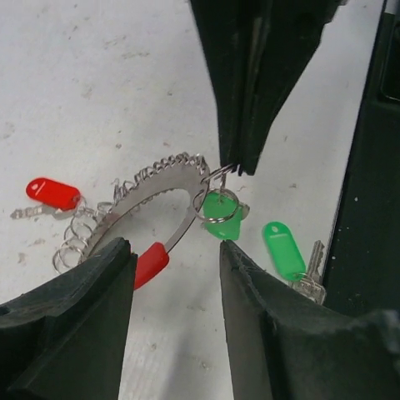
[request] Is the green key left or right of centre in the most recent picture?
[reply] right
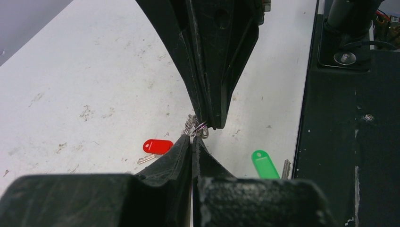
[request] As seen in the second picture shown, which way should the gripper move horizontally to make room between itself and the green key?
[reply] left
